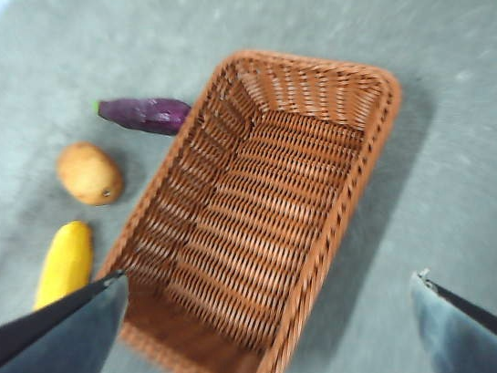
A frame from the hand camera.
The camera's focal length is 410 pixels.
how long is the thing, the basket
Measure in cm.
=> 28.6 centimetres.
